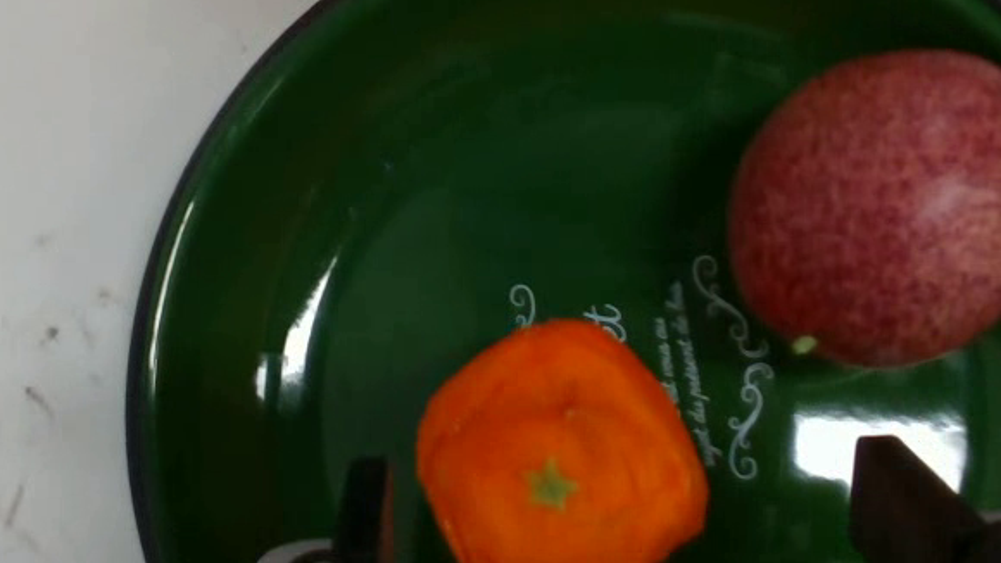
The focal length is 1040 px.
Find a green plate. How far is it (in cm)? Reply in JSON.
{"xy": [489, 144], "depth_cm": 24.3}
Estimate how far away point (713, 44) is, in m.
0.234
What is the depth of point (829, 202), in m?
0.184
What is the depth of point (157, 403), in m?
0.230
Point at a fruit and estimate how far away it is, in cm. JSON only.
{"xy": [865, 213], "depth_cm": 18.1}
